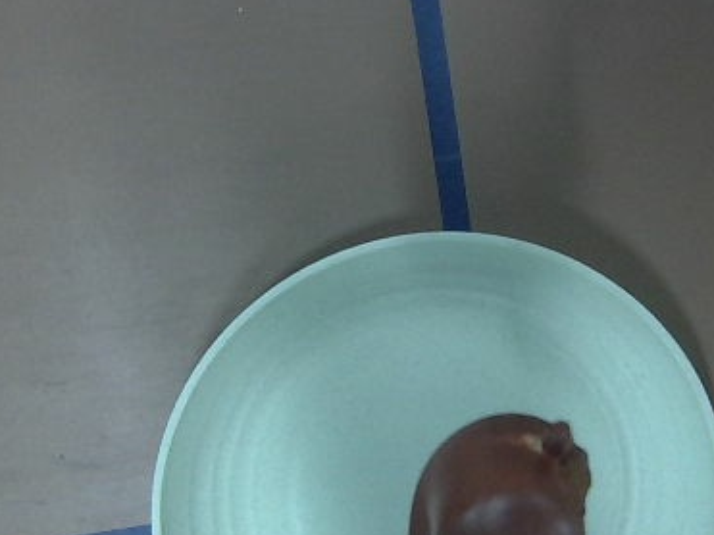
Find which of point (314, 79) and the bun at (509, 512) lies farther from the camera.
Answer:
point (314, 79)
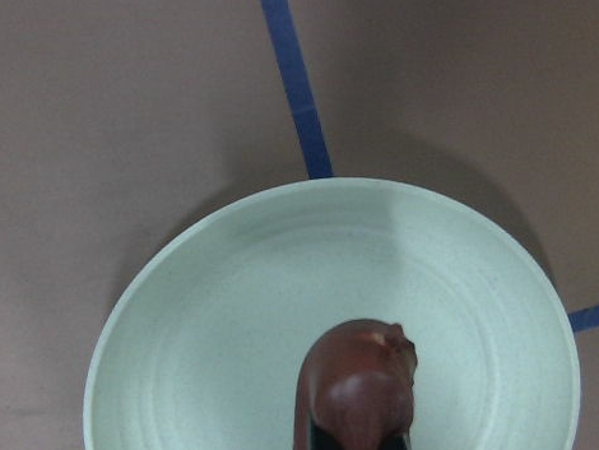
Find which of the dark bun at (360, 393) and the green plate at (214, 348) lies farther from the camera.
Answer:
green plate
